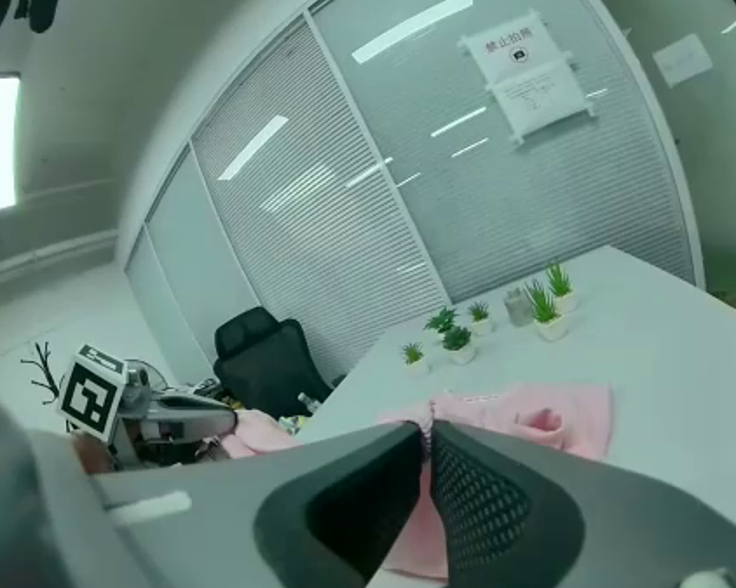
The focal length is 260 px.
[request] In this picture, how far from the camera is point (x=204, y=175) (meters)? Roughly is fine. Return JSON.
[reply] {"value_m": 1.59}
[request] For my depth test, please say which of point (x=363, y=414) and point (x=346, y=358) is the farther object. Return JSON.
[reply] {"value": "point (x=346, y=358)"}
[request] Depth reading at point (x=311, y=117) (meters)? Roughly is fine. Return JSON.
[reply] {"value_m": 1.14}
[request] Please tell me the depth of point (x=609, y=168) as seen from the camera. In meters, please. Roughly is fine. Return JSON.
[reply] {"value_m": 0.67}
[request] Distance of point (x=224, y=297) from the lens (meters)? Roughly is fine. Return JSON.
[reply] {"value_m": 1.84}
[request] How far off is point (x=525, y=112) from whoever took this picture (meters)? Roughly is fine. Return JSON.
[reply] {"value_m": 0.74}
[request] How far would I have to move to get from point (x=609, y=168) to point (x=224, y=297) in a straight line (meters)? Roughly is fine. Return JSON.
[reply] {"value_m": 2.29}
